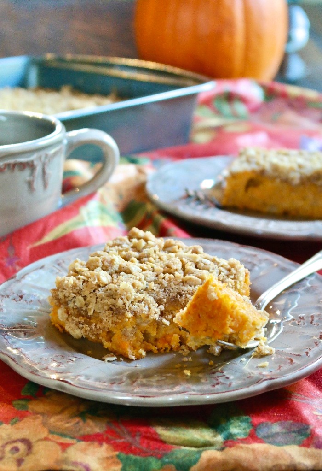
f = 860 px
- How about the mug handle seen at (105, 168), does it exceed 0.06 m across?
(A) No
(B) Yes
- A
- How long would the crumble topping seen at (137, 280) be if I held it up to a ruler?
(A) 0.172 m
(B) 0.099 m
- B
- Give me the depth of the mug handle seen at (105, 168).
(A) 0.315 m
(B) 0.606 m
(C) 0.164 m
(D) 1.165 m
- B
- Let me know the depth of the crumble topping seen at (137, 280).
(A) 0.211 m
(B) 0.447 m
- B
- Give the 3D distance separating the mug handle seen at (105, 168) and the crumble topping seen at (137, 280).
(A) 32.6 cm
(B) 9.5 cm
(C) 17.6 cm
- C
